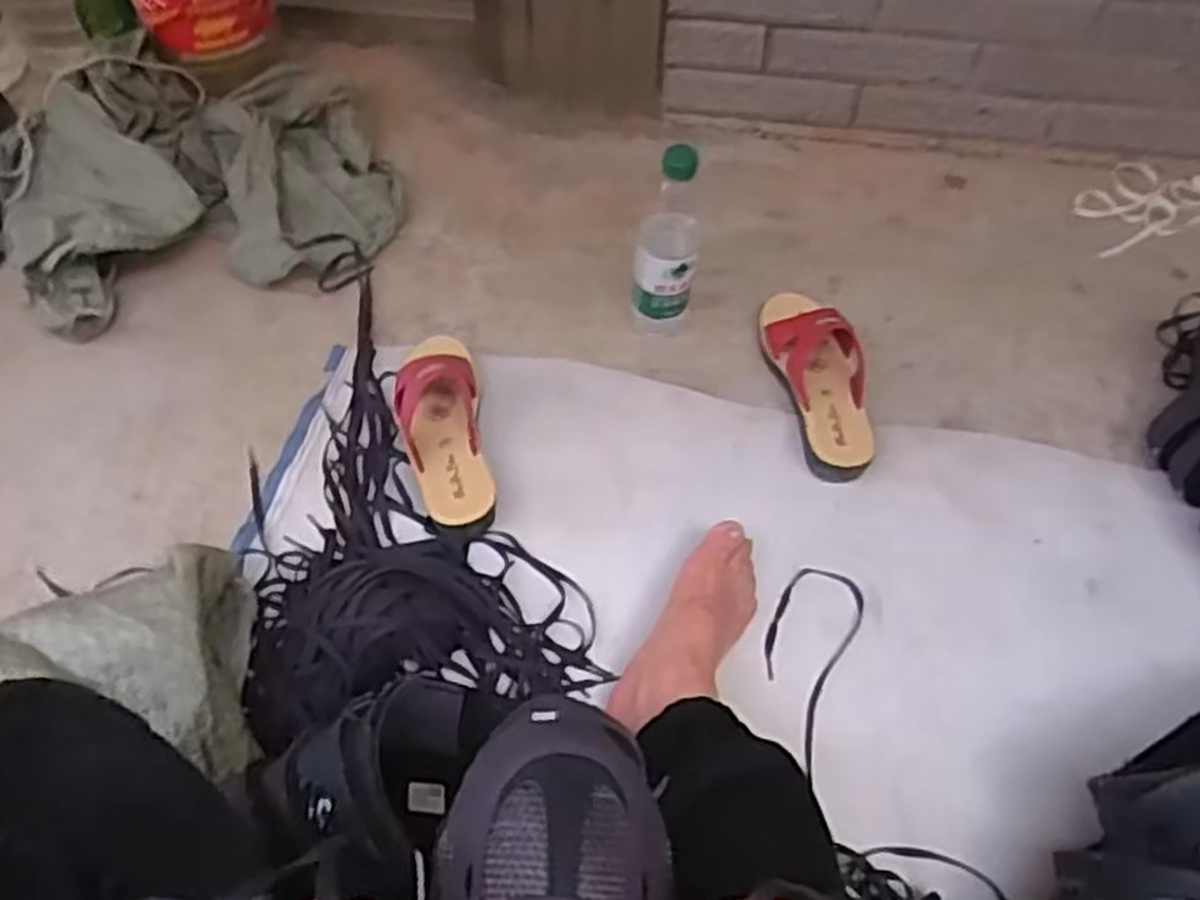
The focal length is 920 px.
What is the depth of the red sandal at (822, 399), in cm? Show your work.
Edge pixels: (781, 293), (857, 477)
Real span ~ 20.3 cm
Apparent span = sqrt((857 - 781)**2 + (477 - 293)**2) = 199 px
Distance = focal length * real span / apparent span = 920 * 20.3 / 199 = 93.8 cm
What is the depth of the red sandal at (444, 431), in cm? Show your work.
Edge pixels: (424, 339), (462, 528)
Real span ~ 18.5 cm
Apparent span = sqrt((462 - 424)**2 + (528 - 339)**2) = 193 px
Distance = focal length * real span / apparent span = 920 * 18.5 / 193 = 88.2 cm
